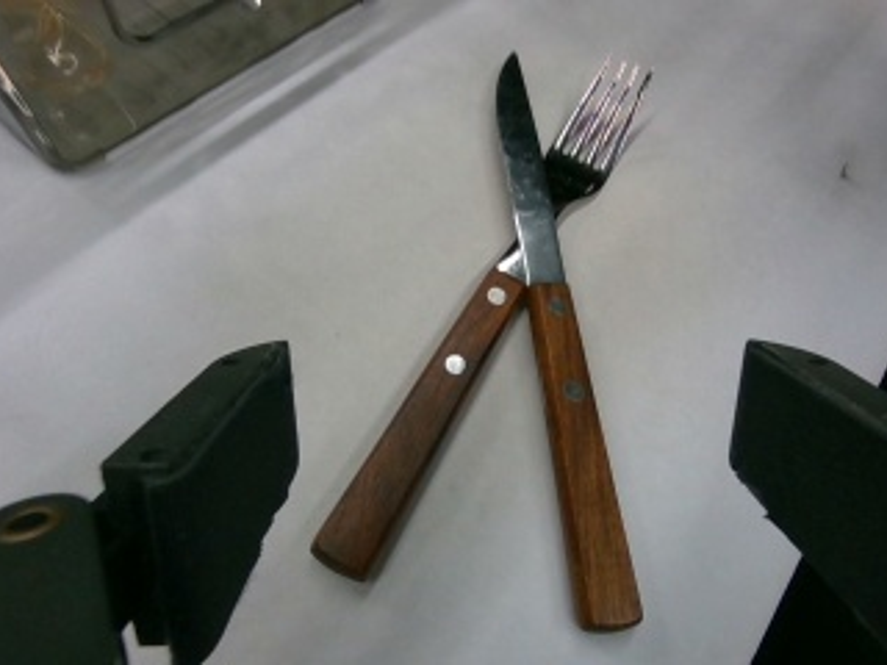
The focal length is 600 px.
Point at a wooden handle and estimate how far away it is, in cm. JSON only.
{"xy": [608, 610], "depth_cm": 14.7}
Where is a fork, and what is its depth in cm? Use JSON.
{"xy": [367, 516], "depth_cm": 14.9}
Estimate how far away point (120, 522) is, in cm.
6.5
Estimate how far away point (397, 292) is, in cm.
19.1
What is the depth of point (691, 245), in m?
0.217
